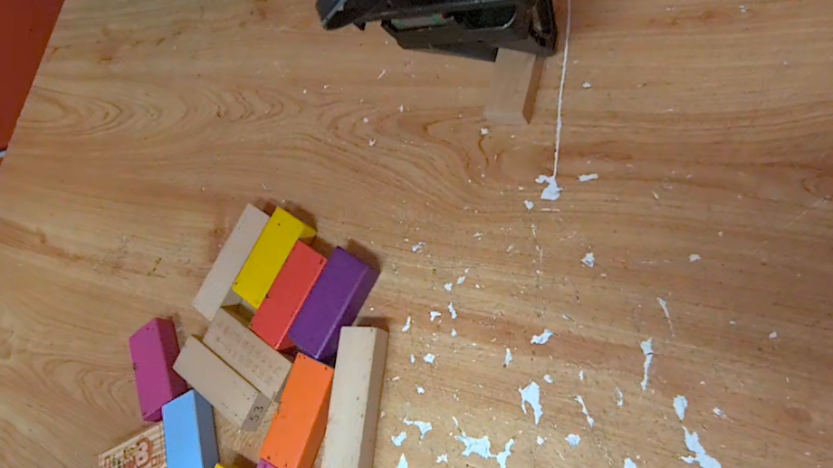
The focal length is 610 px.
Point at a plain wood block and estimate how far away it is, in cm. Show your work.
Pixel: (219, 283)
Edges: (204, 317), (262, 210)
Span in pixels = sqrt((262 - 204)^2 + (317 - 210)^2) = 122 px
Real span ≈ 7.6 cm
Depth = focal length * real span / span in pixels = 610 * 7.6 / 122 = 38.0 cm
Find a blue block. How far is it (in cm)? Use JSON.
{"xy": [188, 419], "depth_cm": 38.5}
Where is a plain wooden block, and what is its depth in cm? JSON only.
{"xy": [351, 430], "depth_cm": 33.5}
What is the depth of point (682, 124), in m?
0.312
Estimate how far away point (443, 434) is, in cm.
32.4
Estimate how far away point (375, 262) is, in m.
0.372
